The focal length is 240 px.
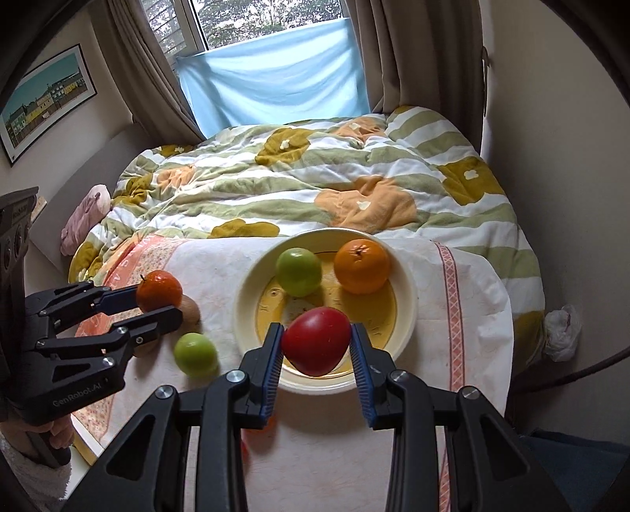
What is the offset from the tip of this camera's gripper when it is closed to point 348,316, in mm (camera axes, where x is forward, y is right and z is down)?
(127, 35, 14)

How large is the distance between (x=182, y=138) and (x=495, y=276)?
174.4cm

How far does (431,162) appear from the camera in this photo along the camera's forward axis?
2.339 feet

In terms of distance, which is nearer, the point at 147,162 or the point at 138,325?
the point at 138,325

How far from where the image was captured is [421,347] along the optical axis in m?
0.22

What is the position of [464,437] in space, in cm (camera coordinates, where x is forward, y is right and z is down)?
(4.8, 4.4, 5.0)

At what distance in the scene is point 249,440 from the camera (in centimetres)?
19.6

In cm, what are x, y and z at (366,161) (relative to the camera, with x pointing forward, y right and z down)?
(69.9, 16.1, -34.1)

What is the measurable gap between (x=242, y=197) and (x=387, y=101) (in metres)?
0.78

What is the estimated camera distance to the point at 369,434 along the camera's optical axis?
183 mm

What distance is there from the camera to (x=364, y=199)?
644 millimetres

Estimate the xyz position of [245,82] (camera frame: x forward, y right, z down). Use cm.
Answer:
(108.1, -42.1, -112.1)

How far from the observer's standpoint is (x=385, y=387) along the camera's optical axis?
73 mm

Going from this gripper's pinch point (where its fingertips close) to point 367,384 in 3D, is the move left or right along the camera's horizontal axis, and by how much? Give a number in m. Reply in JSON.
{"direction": "right", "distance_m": 0.017}

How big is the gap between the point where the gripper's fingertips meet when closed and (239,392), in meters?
0.07

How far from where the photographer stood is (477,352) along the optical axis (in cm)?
20.1

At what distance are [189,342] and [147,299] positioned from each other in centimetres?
11.2

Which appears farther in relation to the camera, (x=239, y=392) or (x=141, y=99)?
(x=141, y=99)

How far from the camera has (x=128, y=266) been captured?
40.9cm

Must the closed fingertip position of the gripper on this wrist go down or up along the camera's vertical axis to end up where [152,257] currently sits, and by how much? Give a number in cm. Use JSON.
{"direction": "up", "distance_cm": 6.0}

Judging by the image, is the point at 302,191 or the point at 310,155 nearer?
the point at 302,191

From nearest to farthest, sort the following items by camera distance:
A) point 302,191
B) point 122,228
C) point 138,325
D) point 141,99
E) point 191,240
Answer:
point 138,325 → point 191,240 → point 302,191 → point 122,228 → point 141,99

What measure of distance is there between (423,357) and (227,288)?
0.856 ft

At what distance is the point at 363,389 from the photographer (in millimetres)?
78

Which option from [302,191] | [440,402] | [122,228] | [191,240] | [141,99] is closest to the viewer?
[440,402]

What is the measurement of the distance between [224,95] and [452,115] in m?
1.32

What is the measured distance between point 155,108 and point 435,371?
1793 mm
